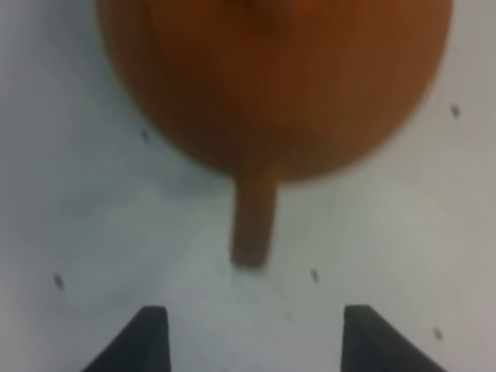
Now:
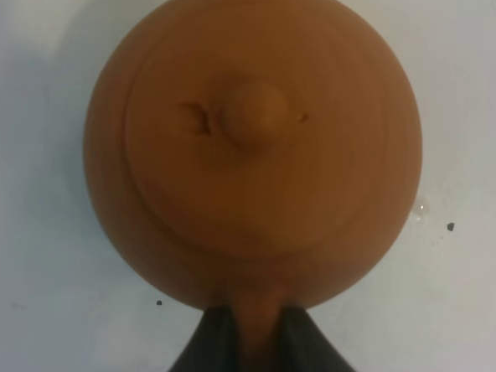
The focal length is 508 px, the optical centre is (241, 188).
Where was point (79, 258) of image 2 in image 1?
[55, 74]
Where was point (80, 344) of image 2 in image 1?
[45, 168]
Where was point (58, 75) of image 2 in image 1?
out of view
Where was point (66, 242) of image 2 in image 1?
[44, 54]
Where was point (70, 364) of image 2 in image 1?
[32, 187]
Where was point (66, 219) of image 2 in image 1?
[47, 27]
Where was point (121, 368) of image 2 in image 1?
[85, 201]
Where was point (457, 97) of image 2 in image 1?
out of view
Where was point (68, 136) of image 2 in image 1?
out of view
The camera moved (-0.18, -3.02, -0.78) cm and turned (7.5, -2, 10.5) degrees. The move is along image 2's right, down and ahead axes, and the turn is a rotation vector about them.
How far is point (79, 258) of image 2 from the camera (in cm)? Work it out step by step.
Match in image 1: (55, 74)
Lens distortion: small
With the camera's turn undone = (55, 74) rotated by (-7.5, 2, -10.5) degrees = (66, 176)
Shift in y = 176 − 258 = -82 px
Pixels from centre = 176 − 188 = -12 px
Depth = (focal length × move down − pixels from centre × move ahead) / shift = (508 × (-3.02) − (-12) × (-0.78)) / (-82) = (-1534.16 − 9.36) / (-82) = -1543.52 / (-82) = 18.8 cm
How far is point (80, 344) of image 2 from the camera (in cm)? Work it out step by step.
Match in image 1: (45, 168)
Lens distortion: small
With the camera's turn undone = (45, 168) rotated by (-7.5, 2, -10.5) degrees = (69, 268)
Shift in y = 268 − 344 = -76 px
Pixels from centre = 268 − 188 = 80 px
Depth = (focal length × move down − pixels from centre × move ahead) / shift = (508 × (-3.02) − 80 × (-0.78)) / (-76) = (-1534.16 − (-62.4)) / (-76) = -1471.76 / (-76) = 19.4 cm
